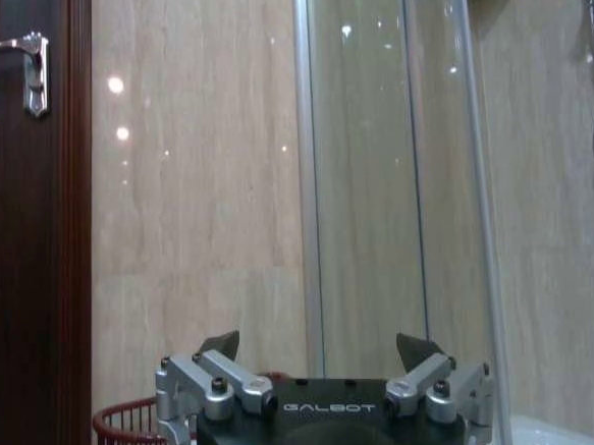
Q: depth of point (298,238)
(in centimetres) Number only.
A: 86.1
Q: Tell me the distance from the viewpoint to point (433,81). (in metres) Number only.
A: 0.571
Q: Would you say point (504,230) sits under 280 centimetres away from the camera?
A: Yes
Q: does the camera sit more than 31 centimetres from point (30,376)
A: Yes
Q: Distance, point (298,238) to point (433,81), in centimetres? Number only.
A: 42.9
